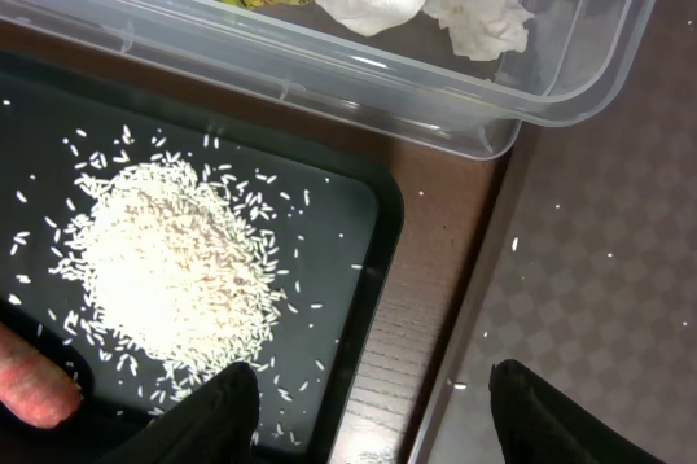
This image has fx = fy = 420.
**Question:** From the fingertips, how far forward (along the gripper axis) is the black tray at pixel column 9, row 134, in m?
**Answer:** roughly 0.150 metres

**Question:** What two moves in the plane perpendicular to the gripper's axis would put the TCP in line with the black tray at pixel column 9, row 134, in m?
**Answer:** left: 0.191 metres; up: 0.023 metres

